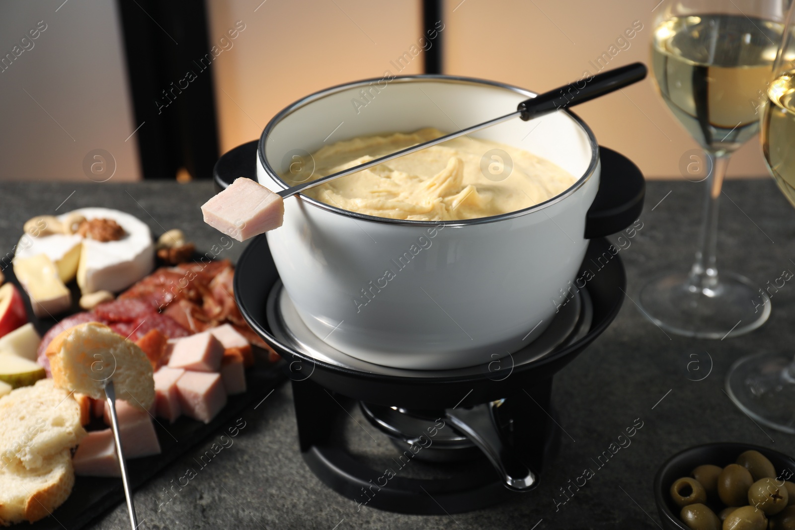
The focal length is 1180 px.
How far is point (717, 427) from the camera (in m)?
0.73
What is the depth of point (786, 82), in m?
0.64
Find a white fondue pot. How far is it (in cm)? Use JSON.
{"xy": [429, 260], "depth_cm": 56.5}
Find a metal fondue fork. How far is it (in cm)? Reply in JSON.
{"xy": [524, 111], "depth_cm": 63.8}
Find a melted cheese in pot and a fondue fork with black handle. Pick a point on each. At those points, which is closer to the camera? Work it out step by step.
Melted cheese in pot: at (433, 178), depth ≈ 62.0 cm
Fondue fork with black handle: at (274, 206), depth ≈ 56.1 cm
Compare the depths: 56.1 < 62.0
Closer: fondue fork with black handle
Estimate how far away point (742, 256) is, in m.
0.92
